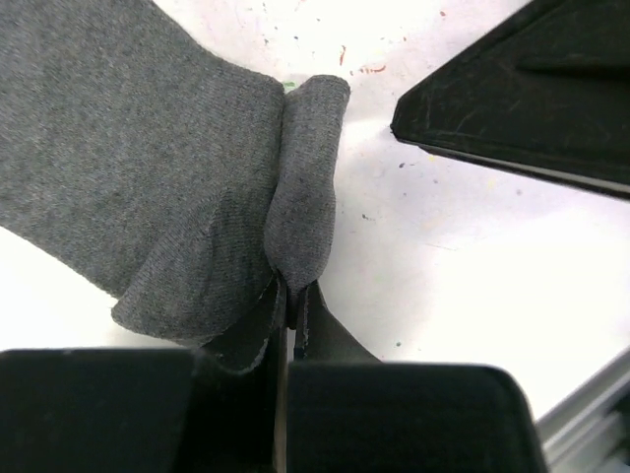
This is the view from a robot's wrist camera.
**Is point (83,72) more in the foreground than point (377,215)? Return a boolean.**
true

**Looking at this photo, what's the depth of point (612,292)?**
The depth of point (612,292) is 0.257 m.

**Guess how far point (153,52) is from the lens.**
Measured from the camera, point (153,52) is 0.129 m away.

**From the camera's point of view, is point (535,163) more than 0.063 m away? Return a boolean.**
true

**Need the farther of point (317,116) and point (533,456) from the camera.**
In this photo, of point (317,116) and point (533,456), the more distant one is point (317,116).

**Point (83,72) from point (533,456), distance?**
Measured point to point, point (83,72) and point (533,456) are 0.146 m apart.

